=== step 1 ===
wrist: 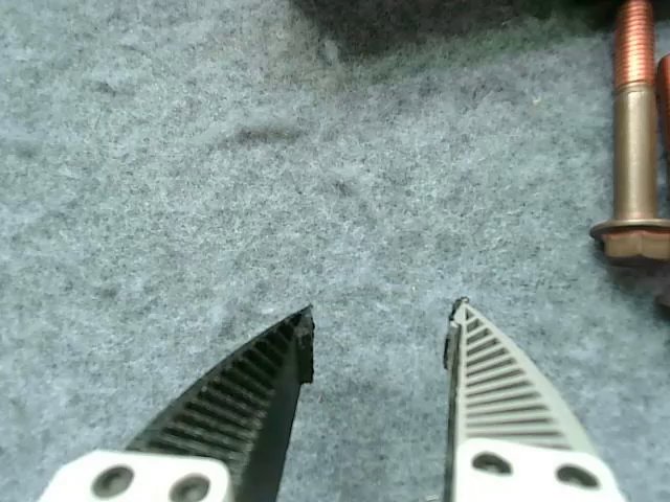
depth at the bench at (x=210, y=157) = 15.1 centimetres
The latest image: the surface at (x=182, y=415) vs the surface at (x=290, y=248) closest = the surface at (x=182, y=415)
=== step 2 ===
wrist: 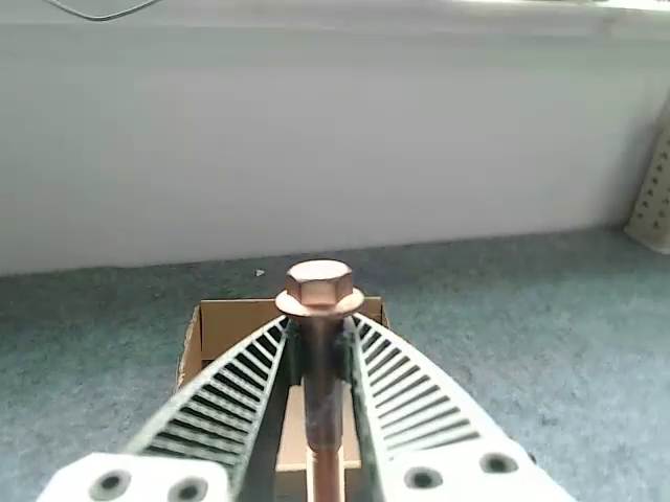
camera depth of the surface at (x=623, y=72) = 54.1 centimetres
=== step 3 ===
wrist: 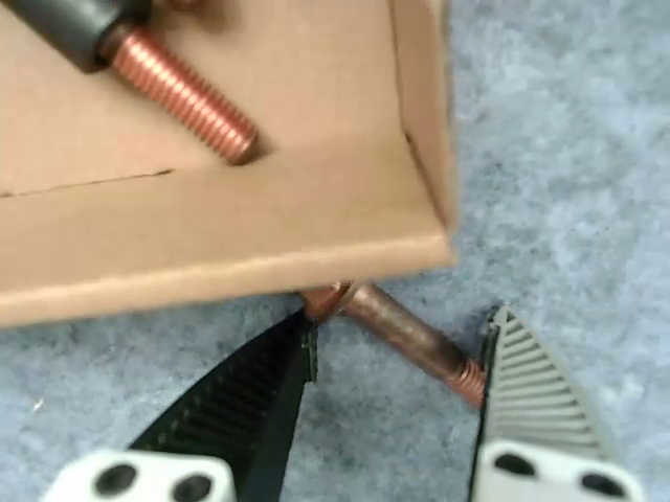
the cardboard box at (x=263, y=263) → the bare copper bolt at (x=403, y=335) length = 6.6 centimetres
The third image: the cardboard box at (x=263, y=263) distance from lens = 5.8 centimetres
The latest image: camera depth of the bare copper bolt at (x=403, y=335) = 11.6 centimetres
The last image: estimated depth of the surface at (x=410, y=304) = 11.8 centimetres
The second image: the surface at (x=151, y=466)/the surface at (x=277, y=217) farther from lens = the surface at (x=277, y=217)
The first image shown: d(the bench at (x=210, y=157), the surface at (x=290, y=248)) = 4.0 centimetres
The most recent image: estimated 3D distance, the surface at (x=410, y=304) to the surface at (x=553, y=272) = 3.5 centimetres
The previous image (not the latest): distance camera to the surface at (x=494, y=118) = 52.8 centimetres
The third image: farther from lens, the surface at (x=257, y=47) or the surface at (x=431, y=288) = the surface at (x=431, y=288)
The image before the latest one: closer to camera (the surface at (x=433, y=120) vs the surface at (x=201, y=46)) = the surface at (x=201, y=46)
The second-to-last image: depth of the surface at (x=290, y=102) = 46.4 centimetres
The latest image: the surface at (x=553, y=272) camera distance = 11.2 centimetres
